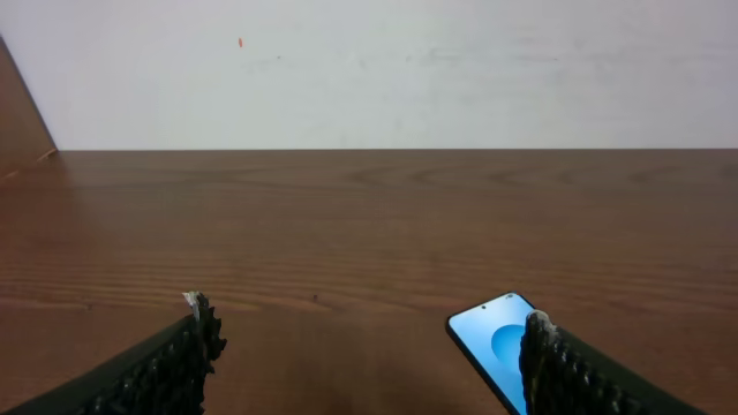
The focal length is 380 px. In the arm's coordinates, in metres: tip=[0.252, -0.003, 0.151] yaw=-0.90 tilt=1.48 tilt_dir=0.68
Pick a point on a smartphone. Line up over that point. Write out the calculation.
Smartphone: at (486, 329)
Spot straight below the gripper: below the image
Offset right in the image ~ 0.087 m
Offset up in the image ~ 0.137 m
Image right, in the arm's axes = (cos(yaw), sin(yaw)) = (cos(-0.90), sin(-0.90)) = (0.622, -0.783)
Image up, in the arm's axes = (-sin(yaw), cos(yaw)) = (0.783, 0.622)
Move = offset right * image right + offset up * image up = 0.087 * (0.622, -0.783) + 0.137 * (0.783, 0.622) = (0.161, 0.017) m
Target = tip + move = (0.252, -0.003) + (0.161, 0.017) = (0.413, 0.014) m
Length of the move = sqrt(0.161**2 + 0.017**2) = 0.162 m
Lined up before the move (within 0.02 m)? 0.162 >= 0.02, so no
